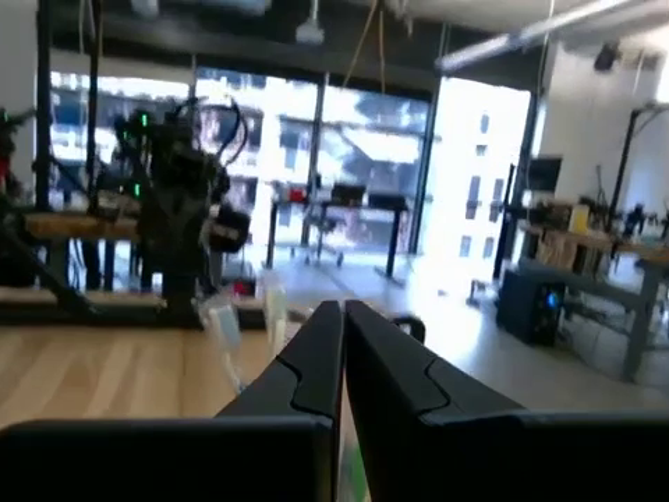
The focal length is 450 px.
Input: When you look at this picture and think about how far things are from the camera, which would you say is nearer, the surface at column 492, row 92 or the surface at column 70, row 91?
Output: surface at column 70, row 91
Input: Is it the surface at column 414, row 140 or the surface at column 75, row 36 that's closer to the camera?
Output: surface at column 75, row 36
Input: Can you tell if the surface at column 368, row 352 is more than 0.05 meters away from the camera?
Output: yes
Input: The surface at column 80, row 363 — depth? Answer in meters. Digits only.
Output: 0.57
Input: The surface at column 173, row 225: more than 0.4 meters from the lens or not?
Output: yes
